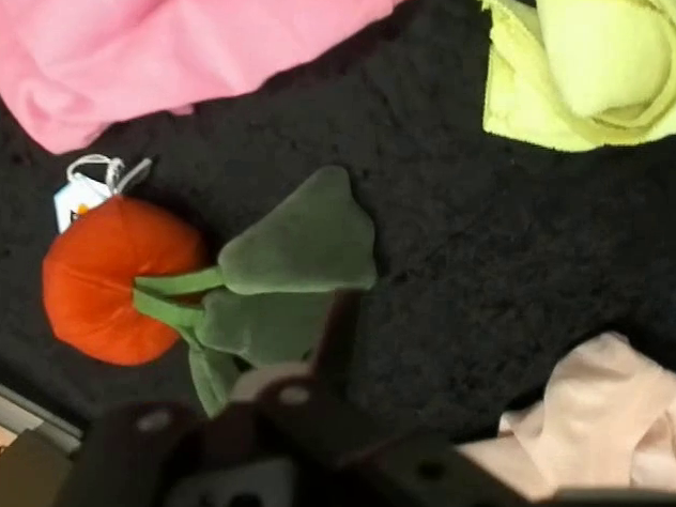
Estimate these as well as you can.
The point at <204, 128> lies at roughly 416 mm from the camera.
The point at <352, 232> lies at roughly 396 mm from the camera.
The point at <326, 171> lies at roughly 395 mm from the camera.
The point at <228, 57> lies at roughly 343 mm from the camera.
